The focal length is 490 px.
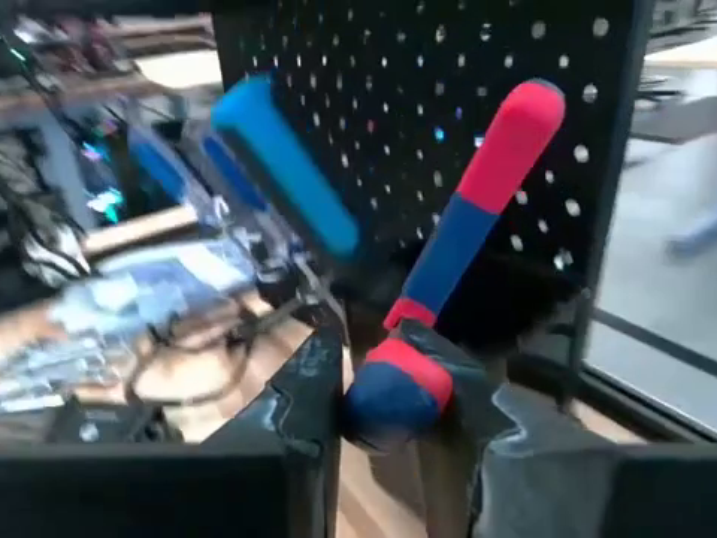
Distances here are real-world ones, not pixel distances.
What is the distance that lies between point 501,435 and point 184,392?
392 millimetres

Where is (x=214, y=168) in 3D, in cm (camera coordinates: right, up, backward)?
(-9.6, 6.7, -31.5)

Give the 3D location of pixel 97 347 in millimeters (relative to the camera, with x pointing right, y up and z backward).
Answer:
(-260, -78, -460)

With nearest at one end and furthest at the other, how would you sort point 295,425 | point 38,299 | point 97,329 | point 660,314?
point 295,425 < point 97,329 < point 38,299 < point 660,314

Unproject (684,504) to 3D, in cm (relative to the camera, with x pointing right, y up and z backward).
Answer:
(2.4, -1.7, -3.8)

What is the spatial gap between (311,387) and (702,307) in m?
2.040

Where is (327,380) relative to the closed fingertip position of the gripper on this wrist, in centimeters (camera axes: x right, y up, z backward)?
(-0.5, 0.1, 3.3)

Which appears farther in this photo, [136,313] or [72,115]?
[72,115]

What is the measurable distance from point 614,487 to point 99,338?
0.519m

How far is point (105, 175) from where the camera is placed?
2.484 m

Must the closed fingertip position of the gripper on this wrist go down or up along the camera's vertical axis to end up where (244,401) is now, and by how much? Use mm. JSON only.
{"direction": "down", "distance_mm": 91}

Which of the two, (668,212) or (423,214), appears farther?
(668,212)

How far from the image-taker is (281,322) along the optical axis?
486 mm

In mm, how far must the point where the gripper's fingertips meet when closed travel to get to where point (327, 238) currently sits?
116

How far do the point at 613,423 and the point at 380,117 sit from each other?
0.910 feet

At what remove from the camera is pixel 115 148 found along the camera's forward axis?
2.462 m

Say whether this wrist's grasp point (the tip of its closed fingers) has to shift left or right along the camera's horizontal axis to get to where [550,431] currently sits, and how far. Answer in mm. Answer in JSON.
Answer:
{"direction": "right", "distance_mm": 24}

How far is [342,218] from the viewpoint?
0.224 meters

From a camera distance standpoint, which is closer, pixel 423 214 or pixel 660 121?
pixel 423 214

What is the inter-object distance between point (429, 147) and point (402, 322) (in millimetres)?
164

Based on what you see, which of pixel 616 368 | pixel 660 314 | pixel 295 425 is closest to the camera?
pixel 295 425

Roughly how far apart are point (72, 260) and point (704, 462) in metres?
0.669

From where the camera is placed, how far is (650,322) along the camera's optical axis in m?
1.696

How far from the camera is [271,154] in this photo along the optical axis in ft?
0.669

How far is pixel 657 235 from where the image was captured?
2205mm

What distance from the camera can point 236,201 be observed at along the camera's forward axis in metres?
0.325

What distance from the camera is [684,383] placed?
145.3cm
